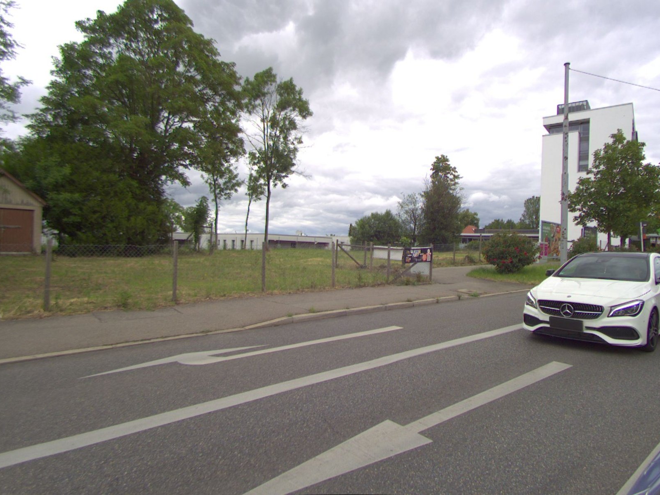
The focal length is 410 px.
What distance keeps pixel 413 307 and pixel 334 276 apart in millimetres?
5187

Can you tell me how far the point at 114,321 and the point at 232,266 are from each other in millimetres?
10689

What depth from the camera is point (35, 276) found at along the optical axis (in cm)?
1218

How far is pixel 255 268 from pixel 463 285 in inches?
320

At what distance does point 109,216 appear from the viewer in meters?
23.0

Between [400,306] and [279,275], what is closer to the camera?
[400,306]

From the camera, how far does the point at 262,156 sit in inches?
1306

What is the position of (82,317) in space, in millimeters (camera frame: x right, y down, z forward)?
(-4401, 1199, 7551)

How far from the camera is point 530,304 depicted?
6619 millimetres

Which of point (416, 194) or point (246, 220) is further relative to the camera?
point (416, 194)

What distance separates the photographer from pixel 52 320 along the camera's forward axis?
7339 millimetres

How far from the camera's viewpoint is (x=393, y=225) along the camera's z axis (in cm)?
5527

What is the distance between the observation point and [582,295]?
19.1ft

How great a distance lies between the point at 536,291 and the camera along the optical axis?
259 inches

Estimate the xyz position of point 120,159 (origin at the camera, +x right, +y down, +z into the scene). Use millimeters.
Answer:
(-11568, -4666, 23220)

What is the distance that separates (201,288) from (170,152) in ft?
54.8

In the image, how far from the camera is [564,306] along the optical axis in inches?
234

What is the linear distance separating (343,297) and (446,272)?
384 inches

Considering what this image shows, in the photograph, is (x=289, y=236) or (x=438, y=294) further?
(x=289, y=236)

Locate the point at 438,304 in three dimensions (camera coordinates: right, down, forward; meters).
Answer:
(2.73, 1.37, 10.16)

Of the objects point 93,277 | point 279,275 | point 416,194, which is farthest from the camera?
point 416,194

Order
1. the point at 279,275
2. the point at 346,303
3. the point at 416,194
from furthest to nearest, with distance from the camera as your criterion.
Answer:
the point at 416,194, the point at 279,275, the point at 346,303

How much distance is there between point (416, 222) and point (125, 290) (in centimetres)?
5114
